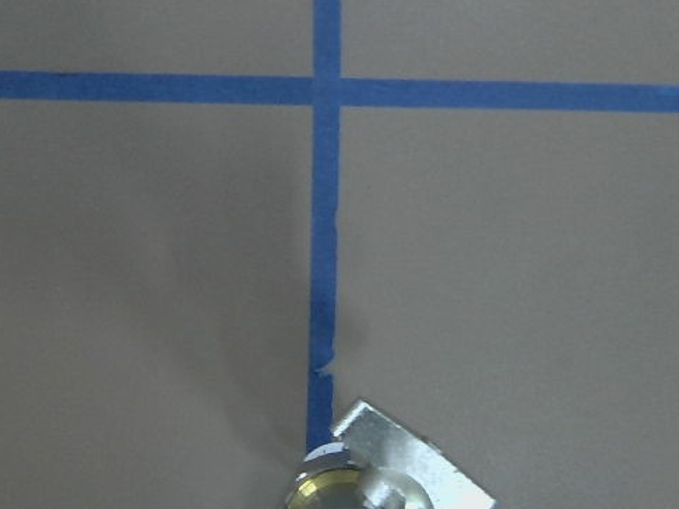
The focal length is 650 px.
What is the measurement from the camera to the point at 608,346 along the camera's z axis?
0.254m

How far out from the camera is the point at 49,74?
0.753 feet

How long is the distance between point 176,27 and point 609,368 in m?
0.206

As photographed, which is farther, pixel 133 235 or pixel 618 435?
pixel 618 435

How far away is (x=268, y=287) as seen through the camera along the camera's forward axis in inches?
9.58

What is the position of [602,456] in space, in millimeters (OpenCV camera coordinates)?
(103, 79, 259)

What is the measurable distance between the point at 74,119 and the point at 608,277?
0.207 m

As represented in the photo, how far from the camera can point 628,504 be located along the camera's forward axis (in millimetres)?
262

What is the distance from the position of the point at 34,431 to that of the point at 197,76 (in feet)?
0.489

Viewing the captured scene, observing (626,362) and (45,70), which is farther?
(626,362)

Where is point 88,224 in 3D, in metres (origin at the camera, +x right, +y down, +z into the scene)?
(-0.093, -0.011, 0.237)

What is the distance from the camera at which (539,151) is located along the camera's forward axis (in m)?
0.244

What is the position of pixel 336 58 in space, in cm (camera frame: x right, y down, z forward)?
(-0.1, -7.1, 23.5)

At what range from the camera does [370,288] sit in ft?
0.806

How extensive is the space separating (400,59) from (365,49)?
0.043 ft

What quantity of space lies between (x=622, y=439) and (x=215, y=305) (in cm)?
16.7

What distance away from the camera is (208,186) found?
0.780ft

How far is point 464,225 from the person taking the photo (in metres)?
0.245

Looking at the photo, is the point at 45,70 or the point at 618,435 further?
the point at 618,435

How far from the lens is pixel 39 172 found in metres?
0.233

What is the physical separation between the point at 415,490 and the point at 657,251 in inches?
5.27
